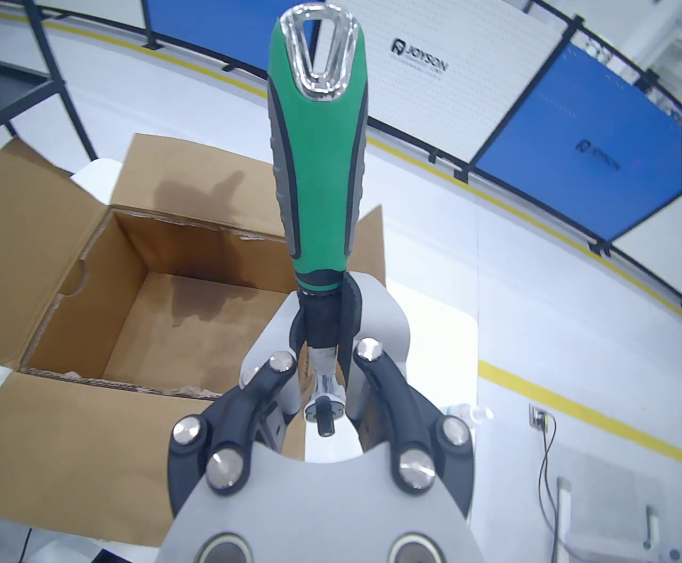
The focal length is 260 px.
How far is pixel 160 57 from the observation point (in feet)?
6.35

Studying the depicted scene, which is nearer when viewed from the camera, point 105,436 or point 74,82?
point 105,436

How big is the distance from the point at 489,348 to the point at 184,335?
1.47 meters

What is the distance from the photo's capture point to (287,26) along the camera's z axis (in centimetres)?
6.3

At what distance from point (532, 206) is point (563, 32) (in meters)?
1.35

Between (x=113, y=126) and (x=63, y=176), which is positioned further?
(x=113, y=126)

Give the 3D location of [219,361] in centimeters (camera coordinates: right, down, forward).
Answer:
(-18.1, 13.2, 42.2)

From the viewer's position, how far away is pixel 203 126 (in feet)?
5.37

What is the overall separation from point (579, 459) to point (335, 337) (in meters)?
1.86

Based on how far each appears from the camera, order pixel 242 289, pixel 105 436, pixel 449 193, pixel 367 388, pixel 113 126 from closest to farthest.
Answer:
pixel 367 388
pixel 105 436
pixel 242 289
pixel 113 126
pixel 449 193

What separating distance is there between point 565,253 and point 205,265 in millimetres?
2741

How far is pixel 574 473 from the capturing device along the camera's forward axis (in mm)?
1132

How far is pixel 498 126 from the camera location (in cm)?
184.2

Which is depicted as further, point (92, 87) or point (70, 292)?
point (92, 87)

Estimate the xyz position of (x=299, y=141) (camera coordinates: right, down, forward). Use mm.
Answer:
(-9, -41, 74)

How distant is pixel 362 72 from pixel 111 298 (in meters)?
0.47

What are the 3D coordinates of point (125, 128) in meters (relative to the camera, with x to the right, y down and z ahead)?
(-1.203, -0.904, 1.440)

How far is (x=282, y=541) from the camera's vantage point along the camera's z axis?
45 millimetres

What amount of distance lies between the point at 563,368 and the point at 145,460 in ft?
6.57

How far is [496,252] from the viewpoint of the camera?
1804 mm

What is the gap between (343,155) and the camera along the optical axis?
77 mm

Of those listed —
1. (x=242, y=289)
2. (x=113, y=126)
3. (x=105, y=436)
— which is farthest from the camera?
(x=113, y=126)

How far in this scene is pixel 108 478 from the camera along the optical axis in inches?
8.03
